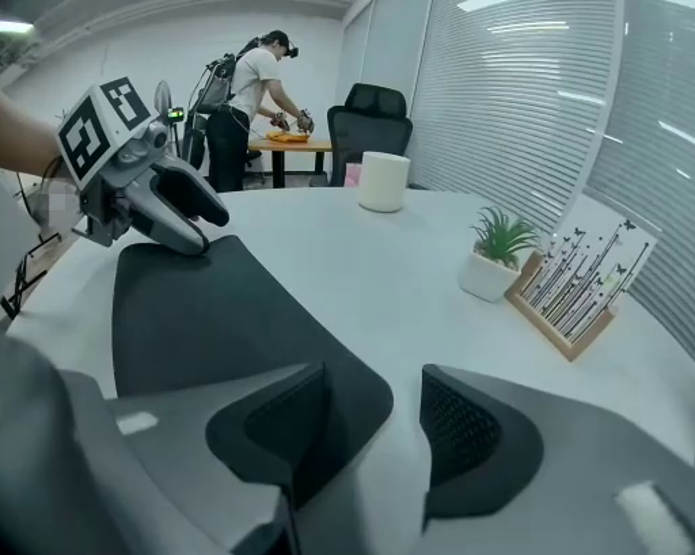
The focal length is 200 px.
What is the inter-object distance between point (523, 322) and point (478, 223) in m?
0.27

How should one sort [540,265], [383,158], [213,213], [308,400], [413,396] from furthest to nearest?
[383,158] → [213,213] → [540,265] → [413,396] → [308,400]

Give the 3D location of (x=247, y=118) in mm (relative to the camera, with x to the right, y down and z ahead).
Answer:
(-653, -969, 1034)

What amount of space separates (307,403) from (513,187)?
0.89m

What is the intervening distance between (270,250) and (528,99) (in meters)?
0.94

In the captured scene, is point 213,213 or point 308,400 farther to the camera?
point 213,213

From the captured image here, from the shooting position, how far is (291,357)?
12.9cm

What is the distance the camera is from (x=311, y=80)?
2200mm

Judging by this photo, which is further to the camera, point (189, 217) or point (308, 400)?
point (189, 217)

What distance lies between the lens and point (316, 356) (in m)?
0.13

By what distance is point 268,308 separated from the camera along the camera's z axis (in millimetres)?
160

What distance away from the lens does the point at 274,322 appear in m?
0.15

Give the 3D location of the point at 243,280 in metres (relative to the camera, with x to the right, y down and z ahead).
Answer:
(-0.096, 0.003, 0.183)

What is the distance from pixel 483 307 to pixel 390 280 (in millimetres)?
98

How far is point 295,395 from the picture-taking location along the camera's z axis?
0.251 ft

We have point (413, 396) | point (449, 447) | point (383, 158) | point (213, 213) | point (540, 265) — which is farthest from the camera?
point (383, 158)

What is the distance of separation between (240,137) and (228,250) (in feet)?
4.32

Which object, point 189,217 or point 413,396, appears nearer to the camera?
point 413,396

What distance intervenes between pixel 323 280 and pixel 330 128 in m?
1.18

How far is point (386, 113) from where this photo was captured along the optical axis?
3.114 feet

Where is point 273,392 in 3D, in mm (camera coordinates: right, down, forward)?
(-28, 42, 69)

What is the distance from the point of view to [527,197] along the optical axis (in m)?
0.53

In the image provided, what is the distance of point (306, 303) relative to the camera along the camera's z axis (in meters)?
0.17
